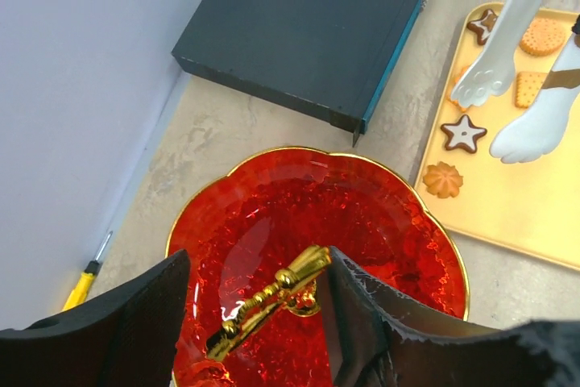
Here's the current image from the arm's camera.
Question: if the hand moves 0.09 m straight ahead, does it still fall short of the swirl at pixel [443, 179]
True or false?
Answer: True

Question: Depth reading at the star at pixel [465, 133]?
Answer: 0.410 m

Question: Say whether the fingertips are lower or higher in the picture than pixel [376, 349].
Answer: Higher

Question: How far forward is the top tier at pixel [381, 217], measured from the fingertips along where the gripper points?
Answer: 0.035 m

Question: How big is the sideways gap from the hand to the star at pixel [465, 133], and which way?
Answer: Right 0.234 m

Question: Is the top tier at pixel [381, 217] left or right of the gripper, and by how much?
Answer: Right 0.064 m

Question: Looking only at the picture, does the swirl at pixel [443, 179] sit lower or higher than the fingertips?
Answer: Higher

